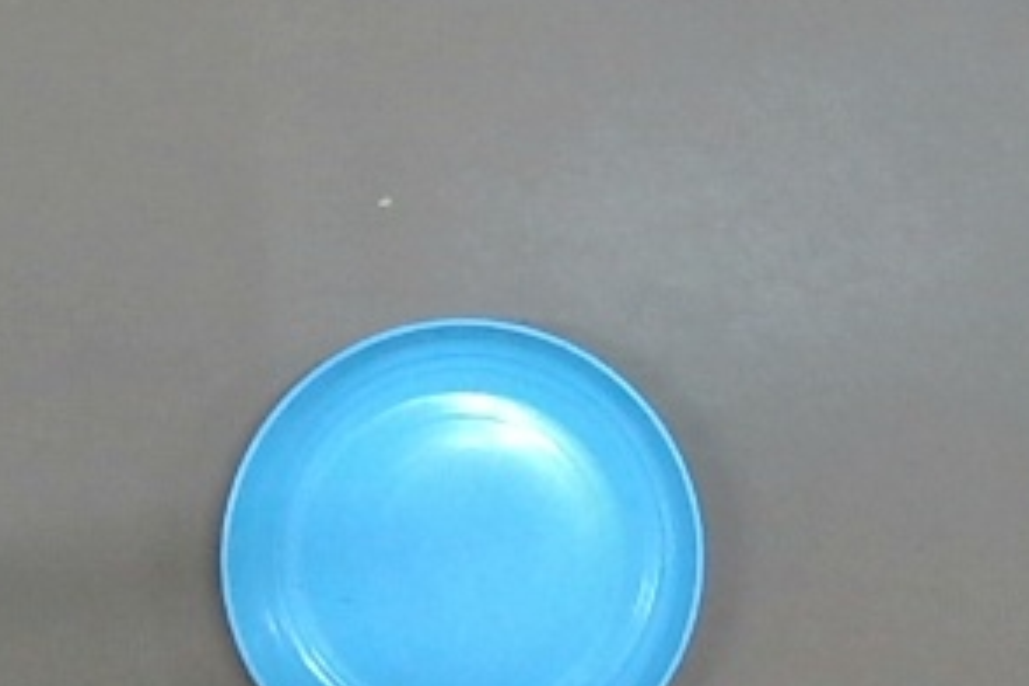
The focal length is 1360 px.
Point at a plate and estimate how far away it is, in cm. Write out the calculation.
Location: (467, 519)
Edges: (222, 558), (701, 558)
Size in pixels = 701 - 222 = 479 px
True size ~ 19.7 cm
Distance from the camera = focal length * true size / size in pixels = 1360 * 19.7 / 479 = 55.9 cm
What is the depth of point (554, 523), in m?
0.574
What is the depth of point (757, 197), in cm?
57.9
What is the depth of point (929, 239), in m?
0.585
